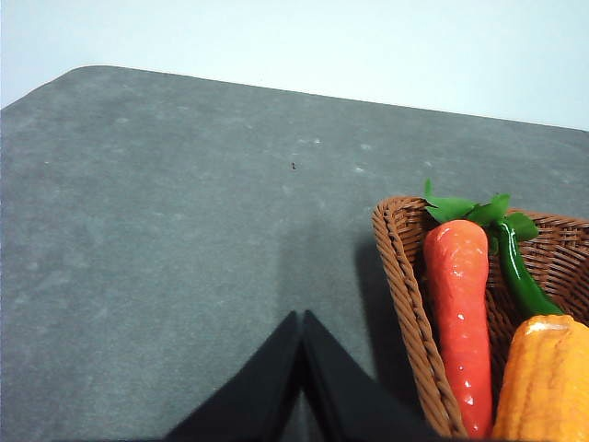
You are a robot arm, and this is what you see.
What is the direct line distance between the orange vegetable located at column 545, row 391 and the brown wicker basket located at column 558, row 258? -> 166 millimeters
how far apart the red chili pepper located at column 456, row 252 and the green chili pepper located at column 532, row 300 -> 65 millimeters
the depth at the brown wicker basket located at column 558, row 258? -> 326 millimeters
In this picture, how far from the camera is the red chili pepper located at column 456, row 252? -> 265 millimeters
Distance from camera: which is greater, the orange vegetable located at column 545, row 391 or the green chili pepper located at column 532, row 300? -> the green chili pepper
